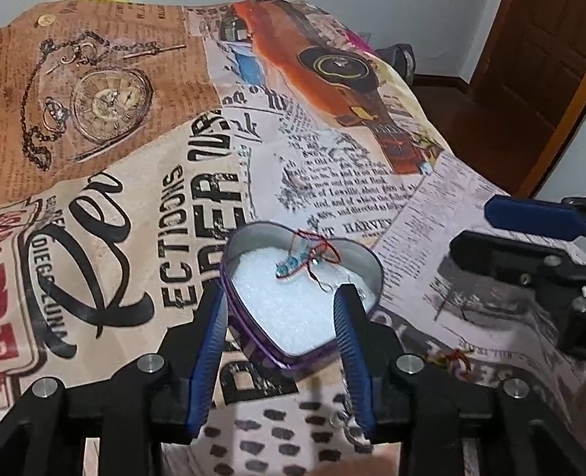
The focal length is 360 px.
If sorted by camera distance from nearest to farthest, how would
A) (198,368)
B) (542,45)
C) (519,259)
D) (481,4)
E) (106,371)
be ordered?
(198,368) → (519,259) → (106,371) → (542,45) → (481,4)

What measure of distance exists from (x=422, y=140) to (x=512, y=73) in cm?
181.1

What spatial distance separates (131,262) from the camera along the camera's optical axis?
24.8 cm

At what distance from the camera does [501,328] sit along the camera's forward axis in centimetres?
22.2

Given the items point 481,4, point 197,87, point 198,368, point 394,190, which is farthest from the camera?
point 481,4

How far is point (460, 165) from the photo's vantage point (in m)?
0.38

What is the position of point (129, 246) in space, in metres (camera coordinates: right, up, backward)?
(-0.127, -0.009, -0.263)

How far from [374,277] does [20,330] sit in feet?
0.79

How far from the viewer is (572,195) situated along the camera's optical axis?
0.98m

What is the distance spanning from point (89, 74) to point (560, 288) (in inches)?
22.98

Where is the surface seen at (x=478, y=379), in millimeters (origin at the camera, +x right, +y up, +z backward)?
(116, -91, -194)

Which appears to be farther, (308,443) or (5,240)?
(5,240)

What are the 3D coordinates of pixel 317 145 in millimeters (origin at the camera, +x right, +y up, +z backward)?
(24, 91, -350)

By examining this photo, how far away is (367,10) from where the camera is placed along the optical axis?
1.44m

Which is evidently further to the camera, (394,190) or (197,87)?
(197,87)

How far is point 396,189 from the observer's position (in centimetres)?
33.5

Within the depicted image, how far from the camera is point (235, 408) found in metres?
0.17

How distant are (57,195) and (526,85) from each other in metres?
2.12

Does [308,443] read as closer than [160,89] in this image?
Yes

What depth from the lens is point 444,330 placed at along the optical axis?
23.0 cm

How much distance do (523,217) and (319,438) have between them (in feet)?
0.51

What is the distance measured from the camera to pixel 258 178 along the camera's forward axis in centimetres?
30.8

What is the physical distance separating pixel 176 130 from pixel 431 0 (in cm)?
178.8
